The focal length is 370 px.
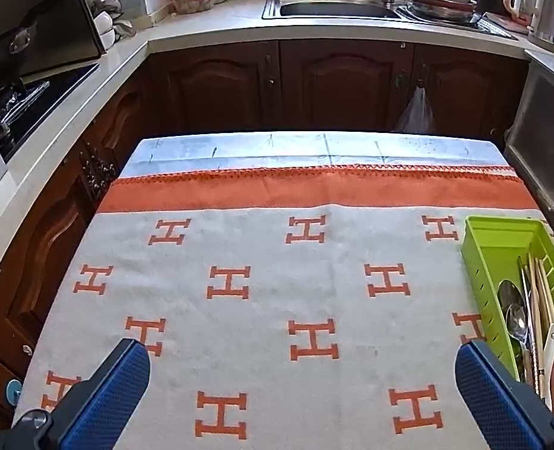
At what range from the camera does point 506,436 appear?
2.69 inches

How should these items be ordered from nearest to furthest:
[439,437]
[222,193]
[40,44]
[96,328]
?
[439,437] < [96,328] < [222,193] < [40,44]

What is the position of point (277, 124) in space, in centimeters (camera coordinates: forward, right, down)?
(102.9, 0.0, -28.9)

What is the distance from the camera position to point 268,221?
46.4 cm

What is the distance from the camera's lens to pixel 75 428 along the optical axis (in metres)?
0.068

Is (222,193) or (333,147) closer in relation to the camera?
(222,193)

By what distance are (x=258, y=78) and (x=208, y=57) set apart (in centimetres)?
14.8

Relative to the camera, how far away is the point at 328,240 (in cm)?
43.6

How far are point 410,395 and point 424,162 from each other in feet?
1.261

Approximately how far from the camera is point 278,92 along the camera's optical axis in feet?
3.150

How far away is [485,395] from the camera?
83 mm

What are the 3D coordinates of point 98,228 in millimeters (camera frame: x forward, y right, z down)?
(473, -253, 3)

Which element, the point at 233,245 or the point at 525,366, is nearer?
the point at 525,366

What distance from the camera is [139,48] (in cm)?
79.5

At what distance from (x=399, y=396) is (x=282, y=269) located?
0.619 feet

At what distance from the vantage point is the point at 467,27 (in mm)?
907

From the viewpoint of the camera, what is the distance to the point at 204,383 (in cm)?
31.3

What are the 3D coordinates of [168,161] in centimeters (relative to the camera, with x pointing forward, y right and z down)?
(58.3, -18.0, -10.5)

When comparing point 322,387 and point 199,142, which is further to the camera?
point 199,142

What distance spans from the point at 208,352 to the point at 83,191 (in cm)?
43.8

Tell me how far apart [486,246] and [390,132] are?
70.3cm

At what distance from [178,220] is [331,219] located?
0.658ft

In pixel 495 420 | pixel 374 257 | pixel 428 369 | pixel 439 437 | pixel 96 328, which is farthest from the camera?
pixel 374 257
